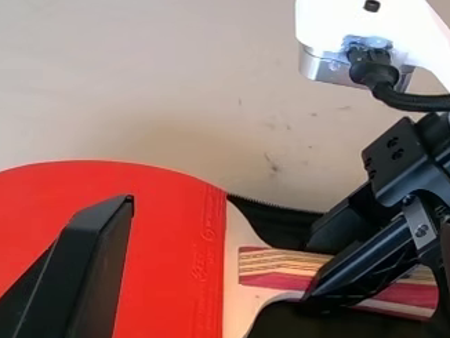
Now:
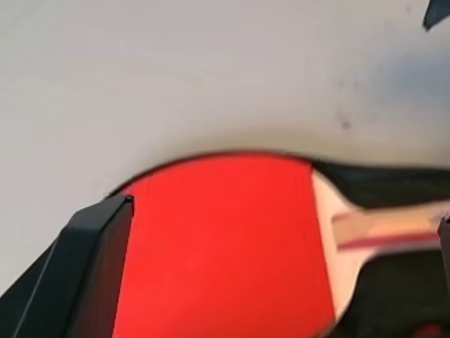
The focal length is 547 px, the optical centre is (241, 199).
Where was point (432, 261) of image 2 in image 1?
[347, 327]
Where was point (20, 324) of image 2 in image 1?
on the gripper
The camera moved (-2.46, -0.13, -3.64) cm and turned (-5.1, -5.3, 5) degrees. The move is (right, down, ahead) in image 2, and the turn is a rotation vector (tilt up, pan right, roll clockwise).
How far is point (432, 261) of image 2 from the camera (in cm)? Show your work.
In image 1: (347, 327)
Lens distortion: small
Corrected for the turn = (347, 327) rotated by (5.1, 5.3, -5) degrees = (407, 267)
Shift in x = 407 - 432 = -25 px
Pixels from centre = 407 - 241 = 166 px
Depth = (focal length * move right - pixels from centre * move ahead) / shift = (547 * (-2.46) - 166 * (-3.64)) / (-25) = (-1345.62 - (-604.24)) / (-25) = -741.38 / (-25) = 29.7 cm
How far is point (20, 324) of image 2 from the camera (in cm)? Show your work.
In image 1: it moves with the camera, so can't triangulate
Depth by eye: about 8.0 cm
